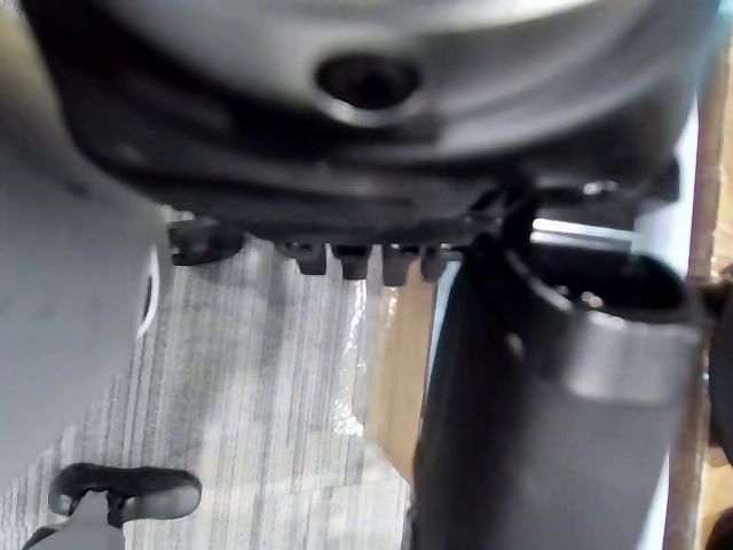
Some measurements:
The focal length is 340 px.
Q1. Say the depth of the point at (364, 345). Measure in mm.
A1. About 730 millimeters.

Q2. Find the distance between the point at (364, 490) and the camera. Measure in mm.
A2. About 771 millimeters.

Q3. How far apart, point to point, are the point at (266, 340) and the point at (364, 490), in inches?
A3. About 16.4 inches.

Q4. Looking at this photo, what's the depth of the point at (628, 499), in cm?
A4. About 4.8 centimeters.

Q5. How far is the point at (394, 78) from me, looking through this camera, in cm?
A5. About 4.4 centimeters.

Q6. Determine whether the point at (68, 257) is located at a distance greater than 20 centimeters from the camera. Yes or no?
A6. No.

